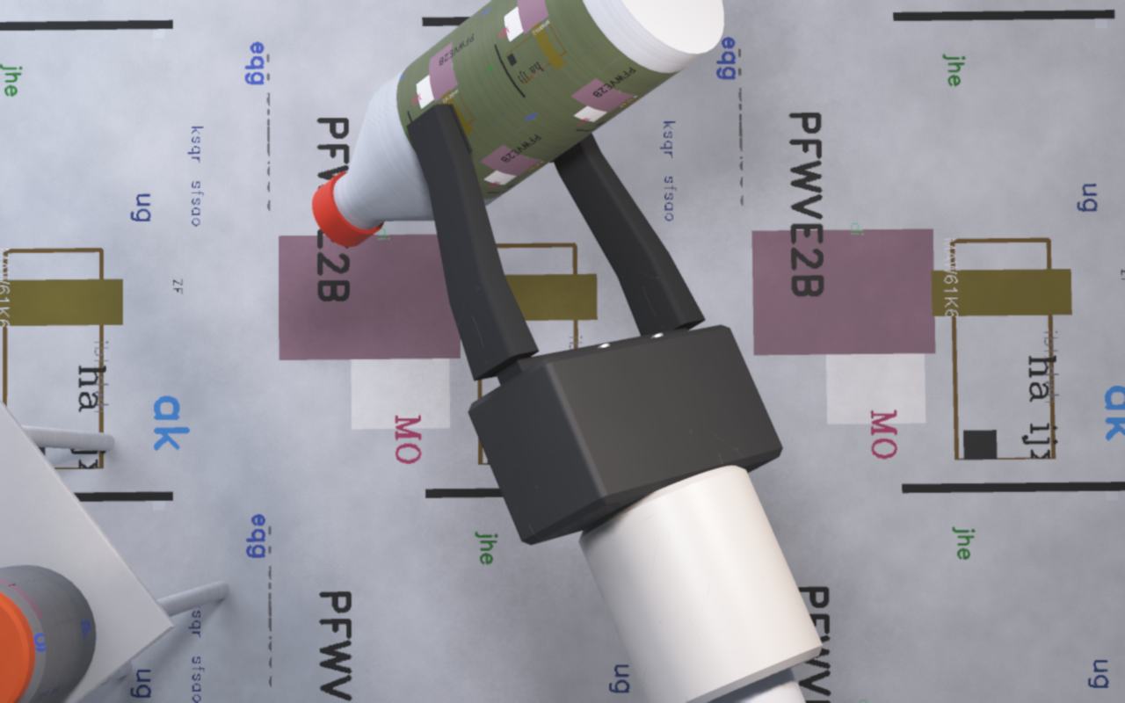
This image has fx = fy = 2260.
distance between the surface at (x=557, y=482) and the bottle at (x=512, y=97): 0.15 meters
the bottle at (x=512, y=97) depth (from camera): 0.87 meters
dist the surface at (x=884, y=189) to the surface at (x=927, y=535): 0.20 meters
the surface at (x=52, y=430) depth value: 1.14 meters
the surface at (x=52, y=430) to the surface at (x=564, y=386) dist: 0.40 meters
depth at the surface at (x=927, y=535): 1.29 meters
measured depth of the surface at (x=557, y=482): 0.84 meters
